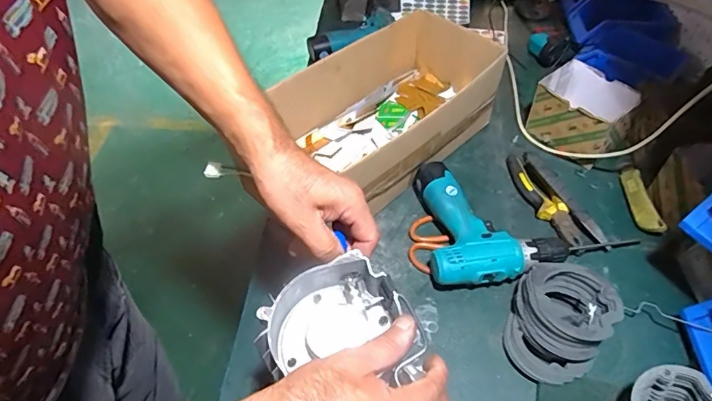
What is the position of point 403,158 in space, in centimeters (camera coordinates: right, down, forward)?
(6.6, -5.8, 63.7)

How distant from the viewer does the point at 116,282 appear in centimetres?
58.3

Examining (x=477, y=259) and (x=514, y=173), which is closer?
(x=477, y=259)

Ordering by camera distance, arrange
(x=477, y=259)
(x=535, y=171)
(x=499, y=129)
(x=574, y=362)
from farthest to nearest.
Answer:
(x=499, y=129) > (x=535, y=171) > (x=477, y=259) > (x=574, y=362)

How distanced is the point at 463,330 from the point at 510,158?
0.32 meters

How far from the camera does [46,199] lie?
0.27m

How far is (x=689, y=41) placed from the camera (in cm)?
82.6

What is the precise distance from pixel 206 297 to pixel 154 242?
0.34m

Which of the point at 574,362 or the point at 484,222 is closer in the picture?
the point at 574,362

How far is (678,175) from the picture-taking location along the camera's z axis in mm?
621

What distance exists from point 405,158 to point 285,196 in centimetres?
27.9

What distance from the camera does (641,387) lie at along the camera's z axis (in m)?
0.46

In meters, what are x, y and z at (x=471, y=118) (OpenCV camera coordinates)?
(0.189, -0.135, 0.746)

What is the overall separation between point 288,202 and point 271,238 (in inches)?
12.08

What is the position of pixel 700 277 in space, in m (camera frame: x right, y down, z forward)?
(0.444, 0.100, 0.567)

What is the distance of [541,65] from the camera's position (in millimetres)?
926

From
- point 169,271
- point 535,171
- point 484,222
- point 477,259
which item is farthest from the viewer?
point 169,271

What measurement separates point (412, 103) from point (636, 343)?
1.671ft

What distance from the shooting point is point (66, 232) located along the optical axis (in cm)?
30.4

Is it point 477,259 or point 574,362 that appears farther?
point 477,259

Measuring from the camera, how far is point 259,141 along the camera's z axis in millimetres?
399

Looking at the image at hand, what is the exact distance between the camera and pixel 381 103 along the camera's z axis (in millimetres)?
837

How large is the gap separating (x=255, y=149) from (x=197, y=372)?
1062 mm
